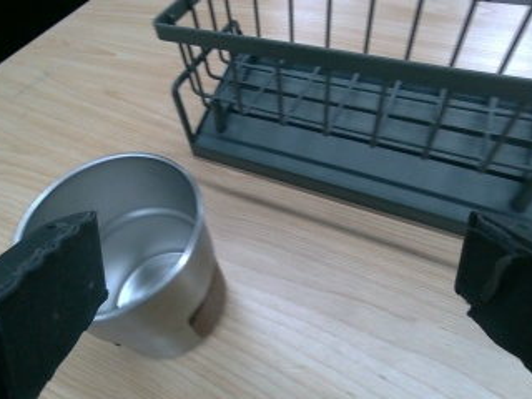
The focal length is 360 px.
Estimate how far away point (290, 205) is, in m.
0.24
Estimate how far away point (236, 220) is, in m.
0.24
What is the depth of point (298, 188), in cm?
24.6
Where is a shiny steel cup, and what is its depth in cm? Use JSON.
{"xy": [157, 316], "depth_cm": 13.9}
